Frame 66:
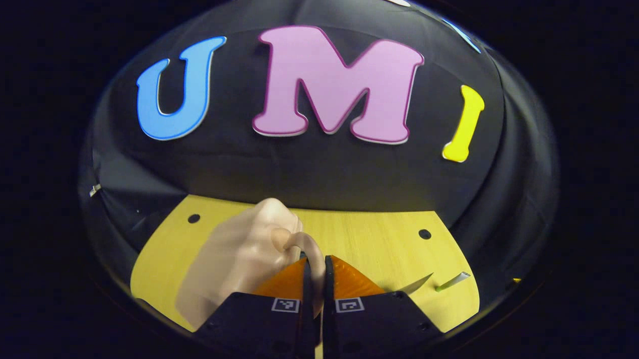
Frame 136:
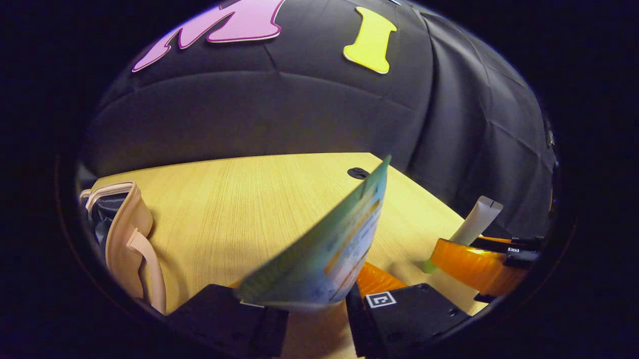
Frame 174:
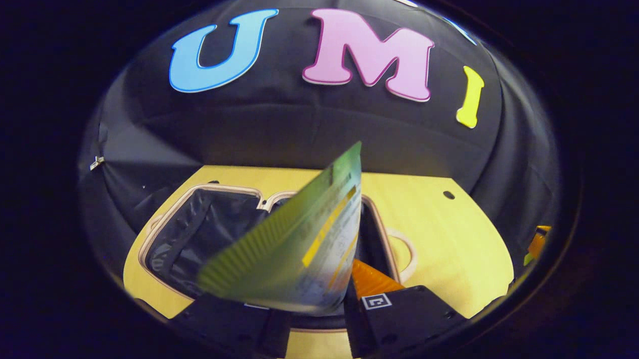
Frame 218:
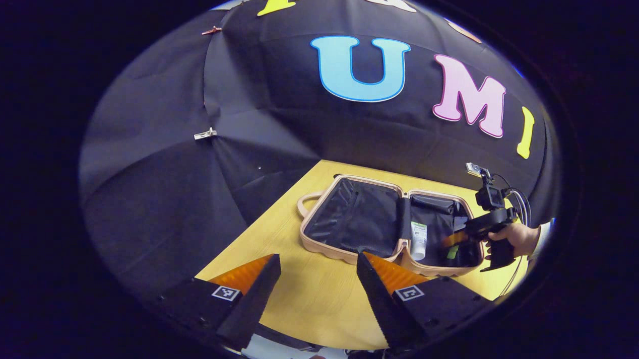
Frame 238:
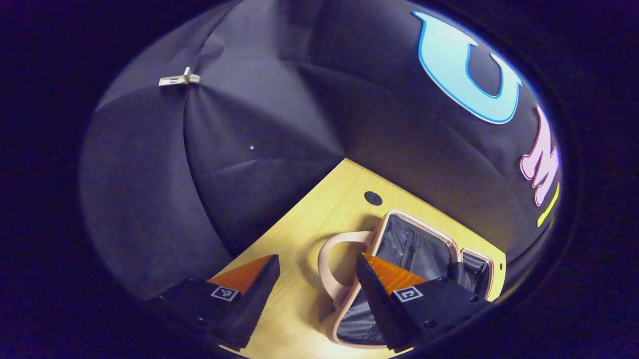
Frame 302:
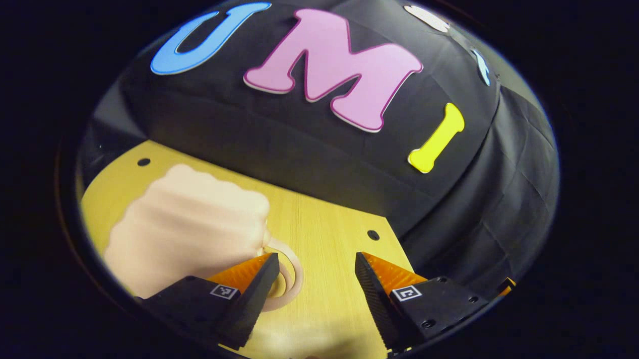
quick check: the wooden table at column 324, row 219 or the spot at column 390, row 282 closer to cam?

The spot at column 390, row 282.

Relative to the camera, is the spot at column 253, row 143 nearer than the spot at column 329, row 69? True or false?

False.

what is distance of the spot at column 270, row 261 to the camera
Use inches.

4.4 inches.

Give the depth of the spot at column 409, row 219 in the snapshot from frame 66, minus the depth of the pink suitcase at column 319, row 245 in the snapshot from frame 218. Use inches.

8.8 inches.

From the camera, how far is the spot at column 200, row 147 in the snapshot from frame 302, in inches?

15.3 inches.

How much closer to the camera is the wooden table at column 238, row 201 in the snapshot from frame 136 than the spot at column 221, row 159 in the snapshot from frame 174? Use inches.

11.5 inches.

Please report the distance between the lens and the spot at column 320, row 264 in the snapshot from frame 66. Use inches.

4.3 inches.

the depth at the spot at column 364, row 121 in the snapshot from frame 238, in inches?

15.2 inches.

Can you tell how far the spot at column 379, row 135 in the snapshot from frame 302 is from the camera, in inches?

15.9 inches.

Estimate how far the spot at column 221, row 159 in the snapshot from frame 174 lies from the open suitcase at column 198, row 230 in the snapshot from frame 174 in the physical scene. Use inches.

14.6 inches.

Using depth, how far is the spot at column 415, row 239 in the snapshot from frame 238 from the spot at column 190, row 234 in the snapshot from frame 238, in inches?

22.5 inches.

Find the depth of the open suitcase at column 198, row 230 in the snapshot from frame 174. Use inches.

9.7 inches.

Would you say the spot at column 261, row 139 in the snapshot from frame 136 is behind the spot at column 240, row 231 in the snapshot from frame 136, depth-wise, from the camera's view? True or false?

True.

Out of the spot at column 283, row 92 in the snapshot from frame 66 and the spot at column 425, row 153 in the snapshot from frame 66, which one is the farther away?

The spot at column 425, row 153 in the snapshot from frame 66.

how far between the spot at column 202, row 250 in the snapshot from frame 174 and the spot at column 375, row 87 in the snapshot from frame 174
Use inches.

22.3 inches.

